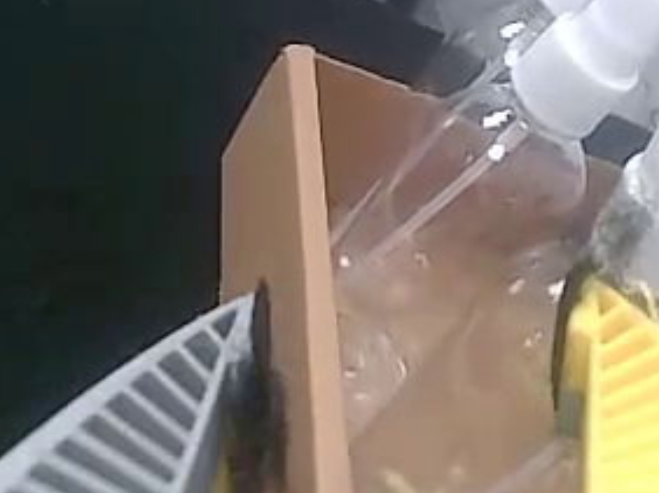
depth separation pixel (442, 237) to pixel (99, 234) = 6 cm.
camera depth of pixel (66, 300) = 27 cm.
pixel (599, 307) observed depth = 14 cm.
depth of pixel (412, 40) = 43 cm.
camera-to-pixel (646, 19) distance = 20 cm.
